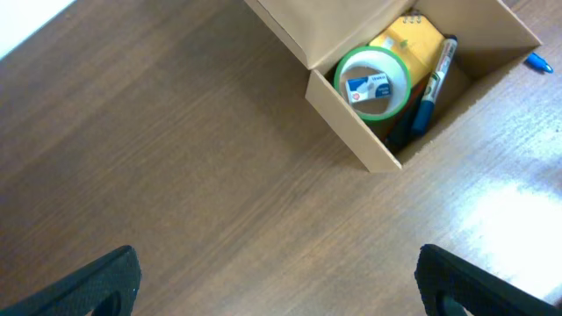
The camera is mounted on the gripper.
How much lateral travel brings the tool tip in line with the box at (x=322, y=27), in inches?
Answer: 1.6 inches right or so.
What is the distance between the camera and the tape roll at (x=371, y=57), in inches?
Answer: Looks like 13.9 inches.
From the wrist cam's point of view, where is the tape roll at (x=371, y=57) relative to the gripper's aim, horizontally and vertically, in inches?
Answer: Needs 4.4 inches right and 1.2 inches up to point at the tape roll at (x=371, y=57).
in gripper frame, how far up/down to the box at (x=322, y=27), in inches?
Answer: The up/down offset of the box at (x=322, y=27) from the tool axis, in the tool frame, is 2.5 inches up.
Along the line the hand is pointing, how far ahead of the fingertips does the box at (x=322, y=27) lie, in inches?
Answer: 9.7 inches more.
